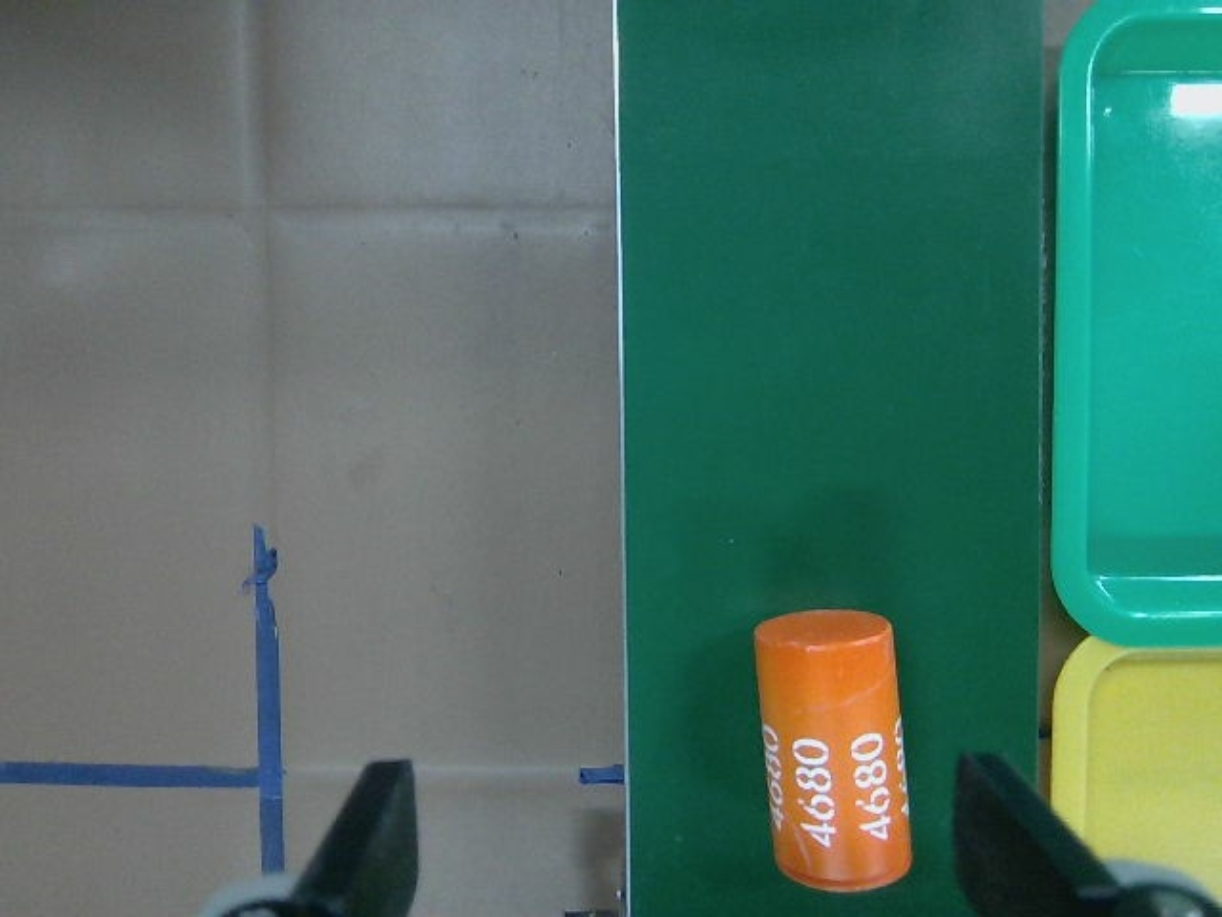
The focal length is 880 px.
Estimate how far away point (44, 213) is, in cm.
38.3
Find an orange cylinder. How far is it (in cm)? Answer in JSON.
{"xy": [825, 663], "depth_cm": 27.6}
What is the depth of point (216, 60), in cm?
37.9
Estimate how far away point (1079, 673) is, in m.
0.361
